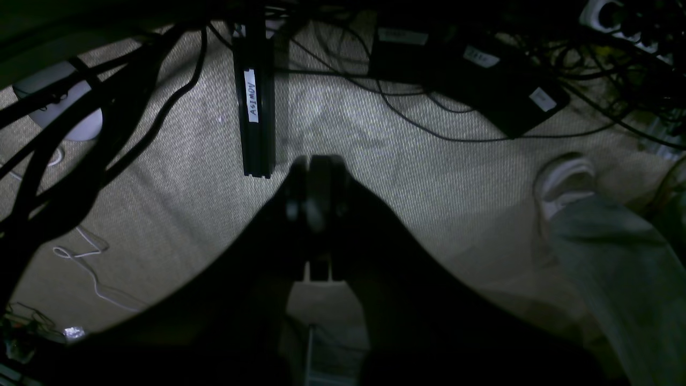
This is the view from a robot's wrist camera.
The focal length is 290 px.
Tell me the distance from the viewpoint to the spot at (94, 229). I'd estimate 90.5 centimeters.
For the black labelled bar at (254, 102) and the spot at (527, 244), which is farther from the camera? That's the spot at (527, 244).
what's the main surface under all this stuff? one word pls Carpet
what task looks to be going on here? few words Unclear, gripper over cable-strewn floor
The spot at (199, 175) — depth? It's about 76.0 centimeters away.
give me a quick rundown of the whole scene Dim view looking down at a beige-grey woven floor covering, with the dark gripper reaching in from the bottom. Black cables bunch up on the left and run across the top, next to some black boxes with white labels and an upright black bar with a label. Someone's shoe and greenish-grey trouser leg are in view on the right.
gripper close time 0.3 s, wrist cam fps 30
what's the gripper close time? The gripper close time is 0.3 s.
